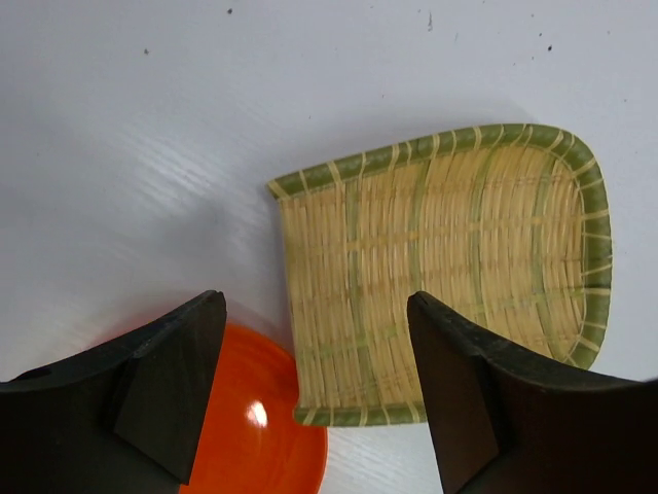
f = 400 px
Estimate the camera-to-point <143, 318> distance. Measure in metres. 0.205 m
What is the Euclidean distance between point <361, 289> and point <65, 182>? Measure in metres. 0.156 m
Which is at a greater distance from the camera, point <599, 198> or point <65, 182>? Point <599, 198>
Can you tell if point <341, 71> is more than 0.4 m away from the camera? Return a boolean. False
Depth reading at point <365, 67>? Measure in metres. 0.229 m
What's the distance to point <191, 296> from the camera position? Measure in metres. 0.211 m
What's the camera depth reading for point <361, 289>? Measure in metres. 0.220 m
